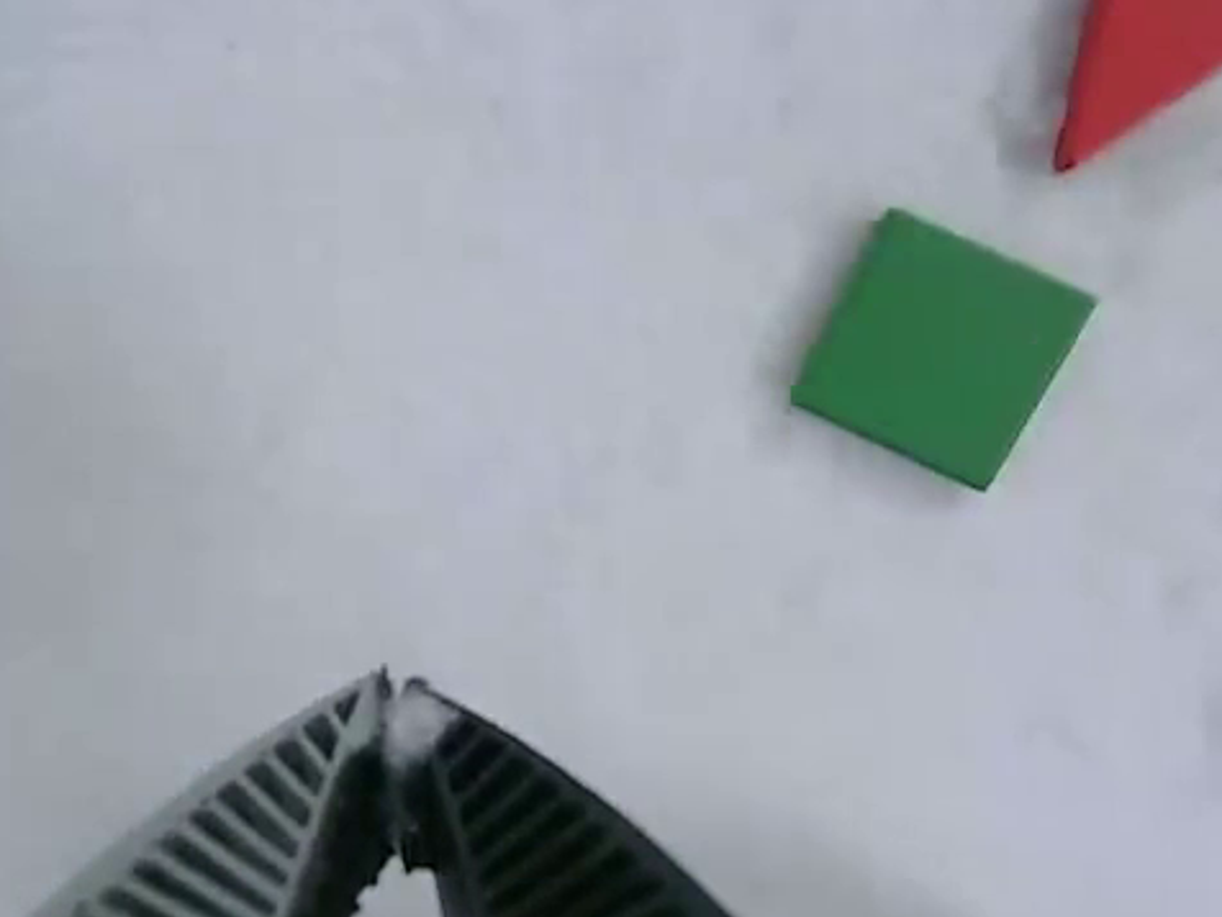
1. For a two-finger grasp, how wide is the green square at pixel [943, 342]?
3.5 centimetres.
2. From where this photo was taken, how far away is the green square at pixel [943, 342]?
18.7 centimetres.
